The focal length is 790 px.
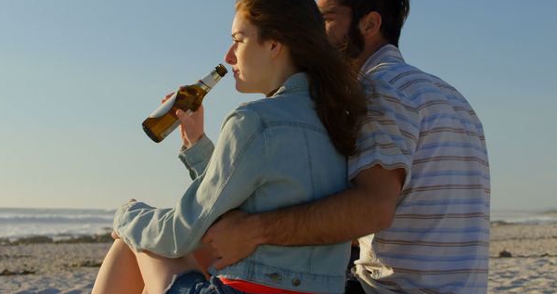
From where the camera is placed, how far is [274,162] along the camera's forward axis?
228cm

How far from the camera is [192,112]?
276 centimetres

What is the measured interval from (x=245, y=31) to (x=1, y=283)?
613 cm

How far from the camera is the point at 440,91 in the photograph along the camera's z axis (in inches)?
108

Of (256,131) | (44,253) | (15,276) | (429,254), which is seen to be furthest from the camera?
(44,253)

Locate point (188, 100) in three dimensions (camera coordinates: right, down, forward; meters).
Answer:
(-0.32, -0.17, 2.85)

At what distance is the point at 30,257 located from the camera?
12062 mm

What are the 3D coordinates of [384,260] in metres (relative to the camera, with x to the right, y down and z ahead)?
(0.37, 0.39, 2.76)

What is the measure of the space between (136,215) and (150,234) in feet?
0.47

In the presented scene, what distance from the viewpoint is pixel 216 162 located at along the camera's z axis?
228 centimetres

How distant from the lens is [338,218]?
229 centimetres

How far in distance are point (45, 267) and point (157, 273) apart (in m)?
8.20

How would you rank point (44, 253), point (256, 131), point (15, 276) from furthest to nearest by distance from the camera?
point (44, 253) → point (15, 276) → point (256, 131)

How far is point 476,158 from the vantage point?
110 inches

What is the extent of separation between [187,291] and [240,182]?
0.39 meters

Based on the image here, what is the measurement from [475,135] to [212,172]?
1.04 meters

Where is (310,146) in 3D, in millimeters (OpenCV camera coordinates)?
(95, -3, 2361)

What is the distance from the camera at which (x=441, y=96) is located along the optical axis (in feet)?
8.95

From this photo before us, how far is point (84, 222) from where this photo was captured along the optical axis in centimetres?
3177

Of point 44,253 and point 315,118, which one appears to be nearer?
point 315,118

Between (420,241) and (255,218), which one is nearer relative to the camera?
(255,218)

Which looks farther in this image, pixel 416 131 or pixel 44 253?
pixel 44 253

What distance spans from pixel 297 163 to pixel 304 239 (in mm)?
224
